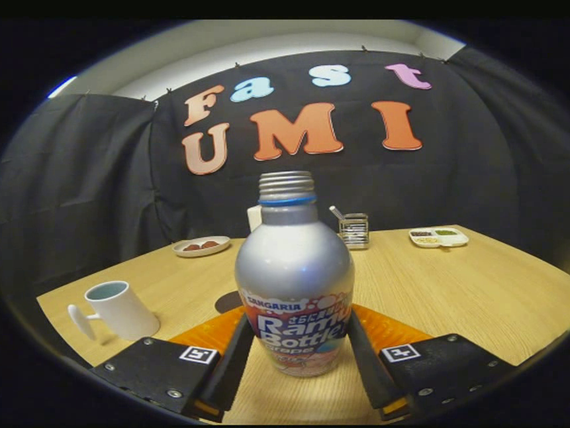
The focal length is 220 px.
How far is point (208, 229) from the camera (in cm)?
110.5
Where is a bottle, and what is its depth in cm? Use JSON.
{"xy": [295, 283], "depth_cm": 9.3}
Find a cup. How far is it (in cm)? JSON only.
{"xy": [119, 309], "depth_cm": 19.6}
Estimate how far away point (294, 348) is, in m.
0.11
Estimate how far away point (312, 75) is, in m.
0.76
